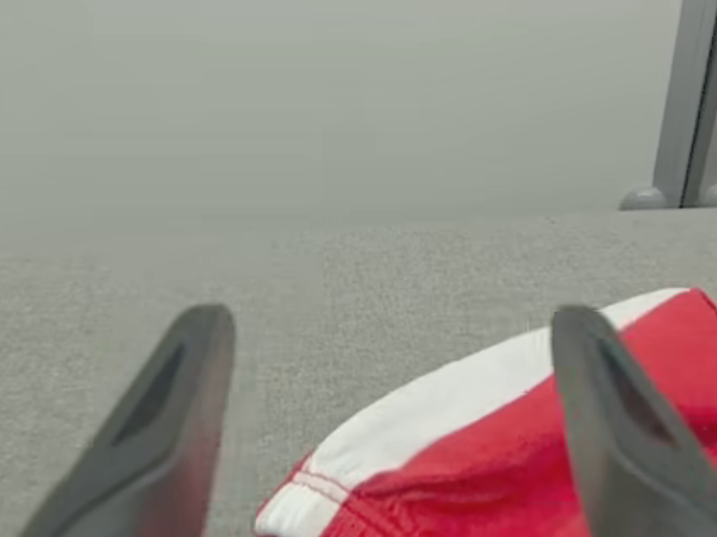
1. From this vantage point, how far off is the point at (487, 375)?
I'd say 0.225 m.
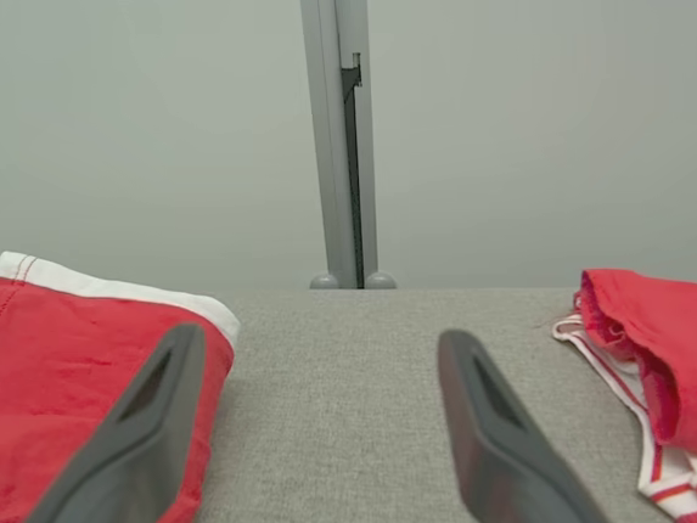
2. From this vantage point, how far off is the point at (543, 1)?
I'd say 0.614 m.
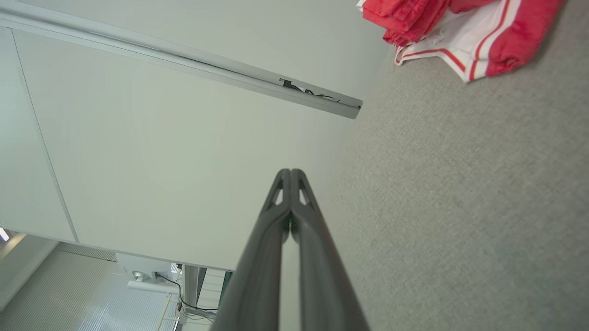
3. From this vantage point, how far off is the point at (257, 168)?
I'd say 0.833 m.
